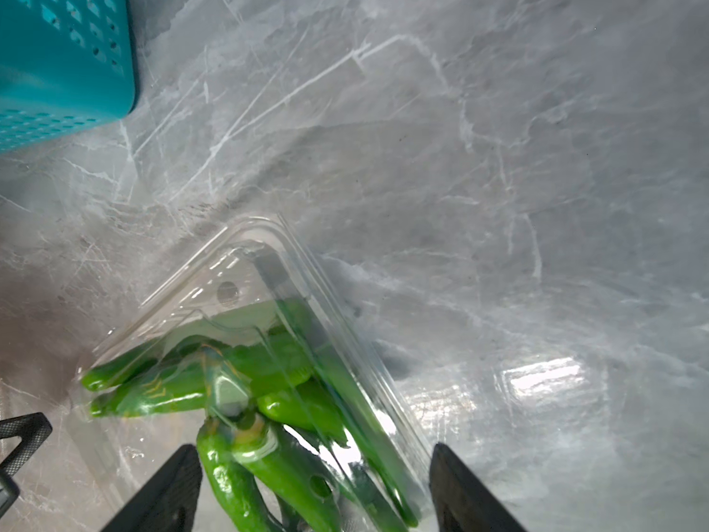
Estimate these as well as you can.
Before grasping, in my camera's picture, do I need to go up or down to point straight at the teal basket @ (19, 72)?
(a) down
(b) up
=> b
Forward gap along the approach axis between gripper tips and the teal basket?
(a) 15.8cm
(b) 9.0cm
(c) 5.1cm
=> b
Give the horizontal offset in the image from the fingertips to the teal basket.
(a) right 12.2cm
(b) left 12.2cm
=> b
